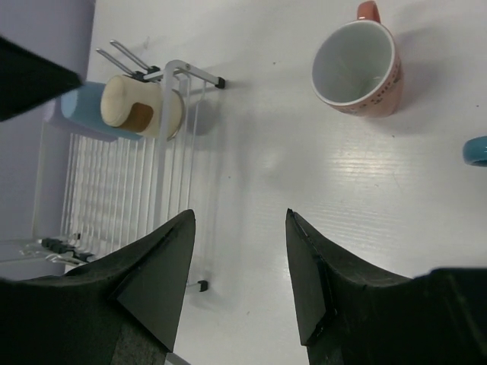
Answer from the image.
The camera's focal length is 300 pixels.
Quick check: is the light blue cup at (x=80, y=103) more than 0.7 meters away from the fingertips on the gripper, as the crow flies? no
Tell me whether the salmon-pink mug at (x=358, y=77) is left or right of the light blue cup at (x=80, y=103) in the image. right
